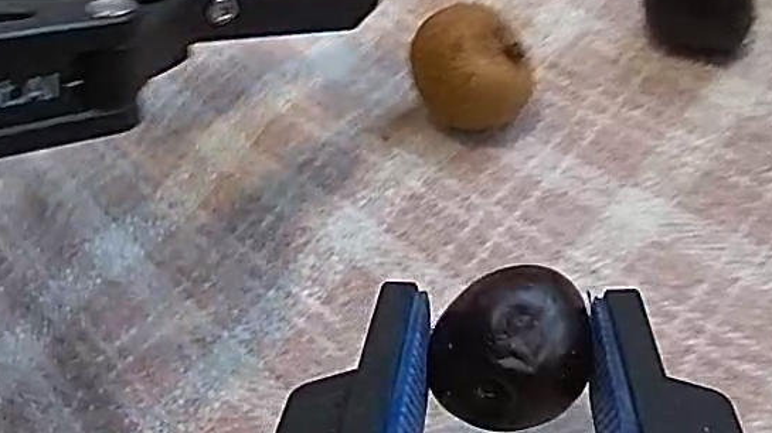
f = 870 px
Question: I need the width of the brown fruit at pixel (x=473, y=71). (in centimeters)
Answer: That'd be about 2.5 cm.

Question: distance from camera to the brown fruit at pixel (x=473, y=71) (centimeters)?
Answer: Approximately 18.9 cm.

